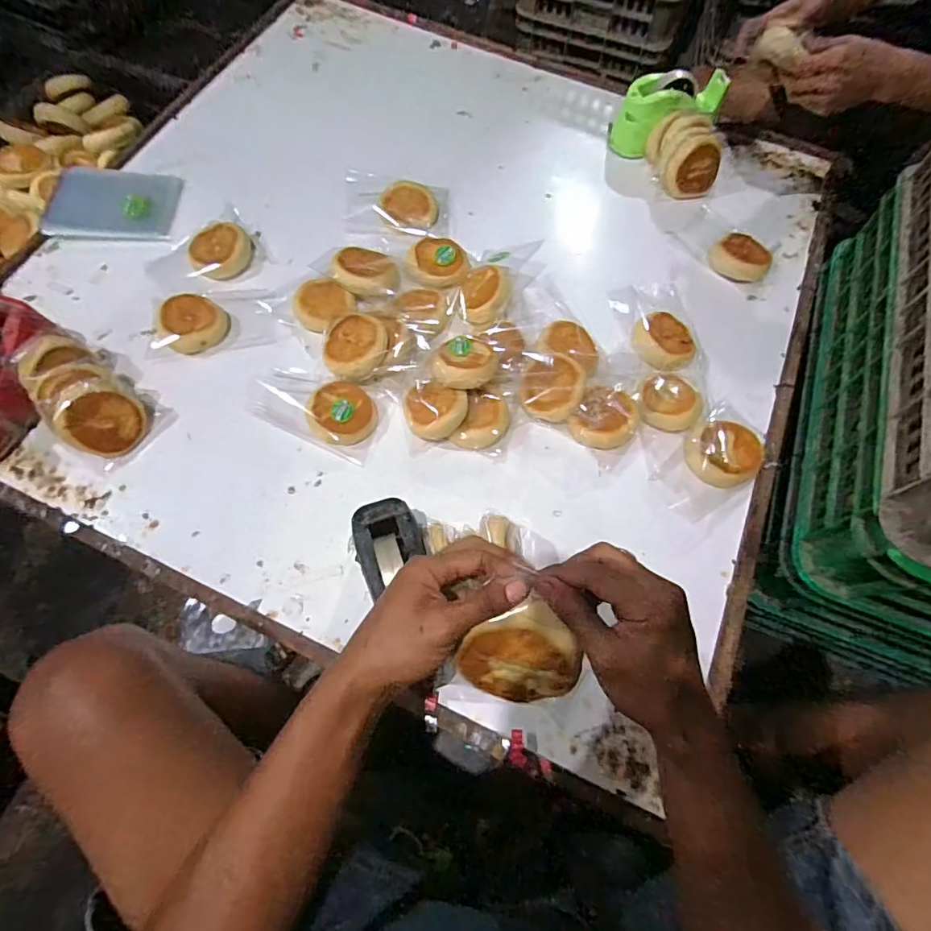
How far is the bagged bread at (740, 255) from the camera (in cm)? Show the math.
Endpoints: (708, 258), (772, 258)
Actual size: about 10.8 cm
Size in the image = 772 - 708 = 64 px
Focal length: about 500 px
Depth = focal length * actual size / size in the image = 500 * 10.8 / 64 = 84.4 cm
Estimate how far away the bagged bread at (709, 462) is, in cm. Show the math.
Endpoints: (750, 425), (669, 507)
Actual size: about 16.1 cm
Size in the image = sqrt((750 - 669)^2 + (507 - 425)^2) = 115 px
Depth = focal length * actual size / size in the image = 500 * 16.1 / 115 = 70.0 cm
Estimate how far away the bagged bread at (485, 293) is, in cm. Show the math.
Endpoints: (485, 264), (485, 329)
Actual size: about 10.3 cm
Size in the image = 329 - 264 = 65 px
Depth = focal length * actual size / size in the image = 500 * 10.3 / 65 = 79.2 cm
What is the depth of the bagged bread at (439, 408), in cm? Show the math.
Endpoints: (403, 407), (468, 407)
Actual size: about 9.3 cm
Size in the image = 468 - 403 = 65 px
Depth = focal length * actual size / size in the image = 500 * 9.3 / 65 = 71.5 cm
